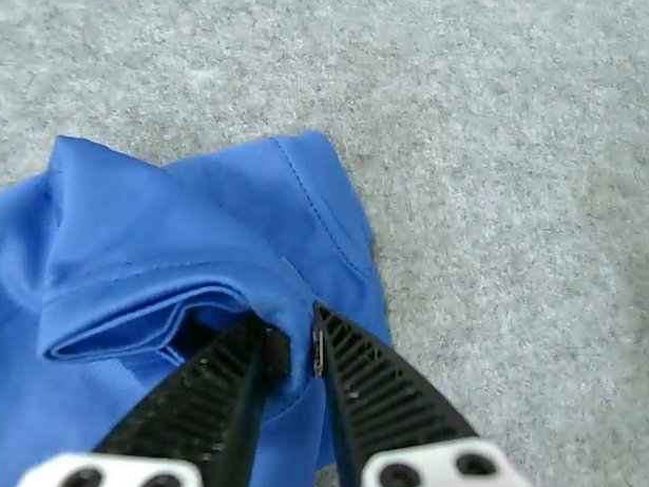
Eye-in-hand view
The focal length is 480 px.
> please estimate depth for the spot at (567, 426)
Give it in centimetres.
About 23 cm.
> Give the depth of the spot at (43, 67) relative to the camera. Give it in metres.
The camera is 0.22 m from the spot at (43, 67).
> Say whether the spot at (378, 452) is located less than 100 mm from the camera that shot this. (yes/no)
yes
